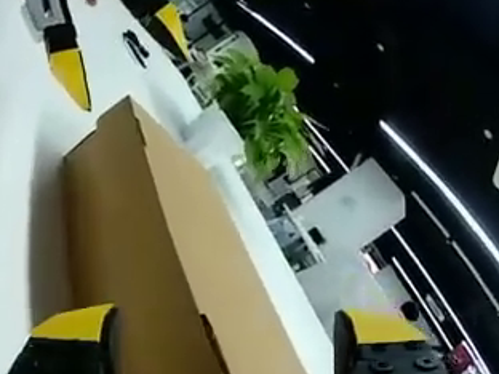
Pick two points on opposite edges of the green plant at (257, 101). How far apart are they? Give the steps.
True size ~ 32.4 cm
Endpoints: (248, 54), (272, 173)
Size in the image = sqrt((272 - 248)**2 + (173 - 54)**2) = 121 px
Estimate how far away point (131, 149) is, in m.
0.259
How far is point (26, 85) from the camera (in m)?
0.325
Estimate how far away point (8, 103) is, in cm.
27.6
